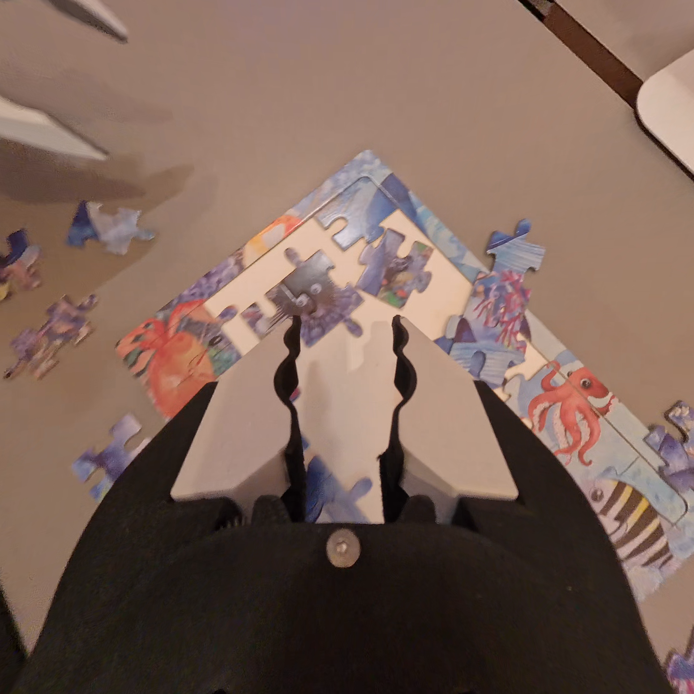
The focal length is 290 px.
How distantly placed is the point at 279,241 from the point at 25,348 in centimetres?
18.5

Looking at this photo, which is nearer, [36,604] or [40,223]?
[36,604]

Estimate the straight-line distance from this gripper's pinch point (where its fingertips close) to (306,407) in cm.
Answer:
6.4

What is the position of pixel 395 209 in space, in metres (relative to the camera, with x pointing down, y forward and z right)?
(-0.093, 0.197, 0.033)

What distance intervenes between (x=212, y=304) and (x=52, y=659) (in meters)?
0.176

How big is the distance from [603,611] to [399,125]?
0.257 meters

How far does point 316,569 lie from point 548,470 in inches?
2.17

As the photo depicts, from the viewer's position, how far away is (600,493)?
16.2 centimetres

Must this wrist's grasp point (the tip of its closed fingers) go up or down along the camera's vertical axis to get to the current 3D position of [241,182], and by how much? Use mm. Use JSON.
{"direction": "up", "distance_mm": 102}

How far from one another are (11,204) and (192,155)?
0.451 ft

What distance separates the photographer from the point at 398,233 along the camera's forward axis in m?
0.194

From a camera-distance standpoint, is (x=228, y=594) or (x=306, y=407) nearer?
(x=228, y=594)

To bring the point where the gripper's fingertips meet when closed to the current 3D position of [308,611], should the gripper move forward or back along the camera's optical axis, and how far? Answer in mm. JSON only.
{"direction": "back", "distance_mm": 110}

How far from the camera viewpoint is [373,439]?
174 millimetres

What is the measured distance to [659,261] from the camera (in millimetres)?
181

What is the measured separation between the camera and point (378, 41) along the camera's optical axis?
220 mm

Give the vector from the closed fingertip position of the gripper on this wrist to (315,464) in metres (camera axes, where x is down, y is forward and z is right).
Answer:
(0.085, 0.021, -0.019)

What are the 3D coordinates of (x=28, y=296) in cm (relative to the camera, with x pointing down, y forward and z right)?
(-3.5, 20.1, -22.0)

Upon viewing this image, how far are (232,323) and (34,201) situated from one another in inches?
7.06

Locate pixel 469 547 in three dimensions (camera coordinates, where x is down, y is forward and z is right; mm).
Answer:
(34, 49, 21)

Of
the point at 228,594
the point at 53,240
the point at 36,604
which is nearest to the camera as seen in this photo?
the point at 228,594

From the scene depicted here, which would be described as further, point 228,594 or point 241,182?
point 241,182

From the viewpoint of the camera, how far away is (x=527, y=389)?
0.569 ft

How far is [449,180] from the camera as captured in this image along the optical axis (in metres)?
0.199

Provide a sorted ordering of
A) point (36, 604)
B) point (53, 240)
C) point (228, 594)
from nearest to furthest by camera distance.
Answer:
1. point (228, 594)
2. point (36, 604)
3. point (53, 240)

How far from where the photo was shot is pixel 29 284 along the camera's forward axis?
20.3 cm

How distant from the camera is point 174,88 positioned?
0.730 ft
